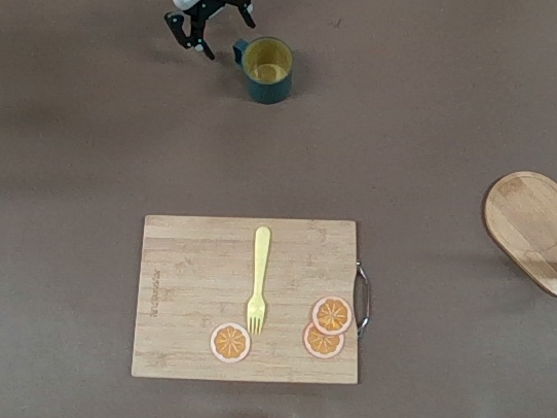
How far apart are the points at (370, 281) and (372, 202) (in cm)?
12.5
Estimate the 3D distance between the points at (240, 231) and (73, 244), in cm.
26.7
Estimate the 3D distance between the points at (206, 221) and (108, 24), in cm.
40.4
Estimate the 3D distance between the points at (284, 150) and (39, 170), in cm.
40.3
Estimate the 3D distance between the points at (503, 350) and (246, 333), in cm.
37.9
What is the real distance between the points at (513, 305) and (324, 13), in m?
0.56
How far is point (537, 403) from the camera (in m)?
0.97
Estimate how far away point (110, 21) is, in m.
1.21
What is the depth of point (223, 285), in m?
1.02
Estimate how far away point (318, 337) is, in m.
0.99
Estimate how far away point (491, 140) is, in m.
1.11
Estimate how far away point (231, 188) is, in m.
1.09
